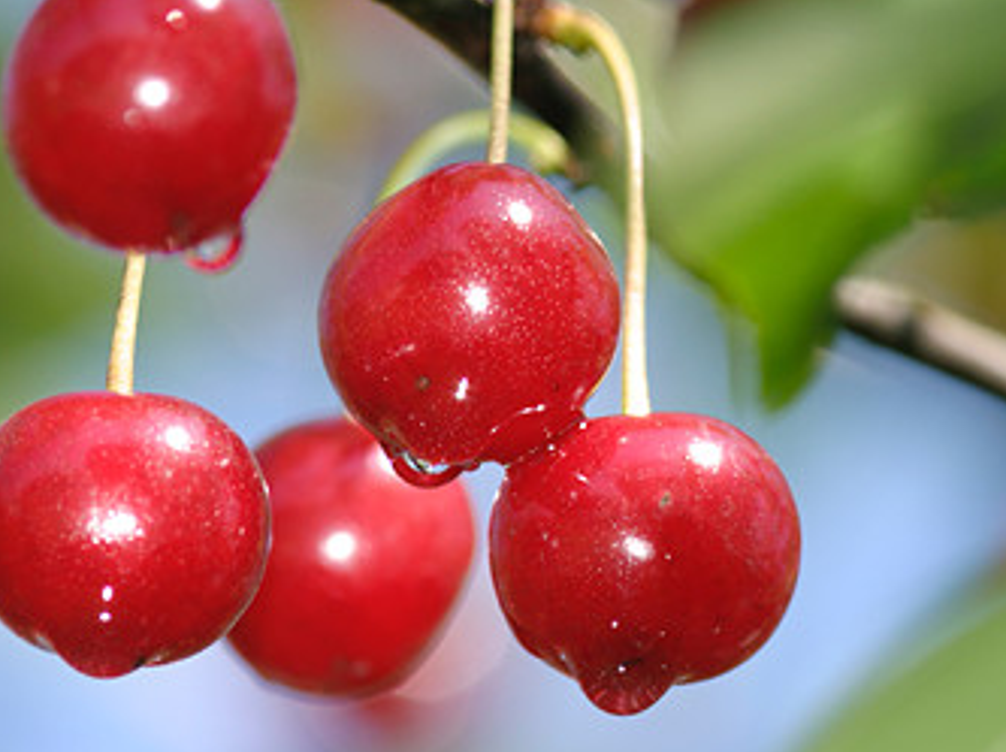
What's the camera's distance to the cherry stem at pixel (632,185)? The depth is 19.5 cm.
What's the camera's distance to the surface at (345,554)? The depth is 20.6 cm.
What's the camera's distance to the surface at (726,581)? The depth is 17.7 cm.
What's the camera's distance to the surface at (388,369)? The depth is 17.6 cm.
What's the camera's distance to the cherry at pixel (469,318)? The depth is 17.5 cm.
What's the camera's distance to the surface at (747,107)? The depth is 15.9 cm.
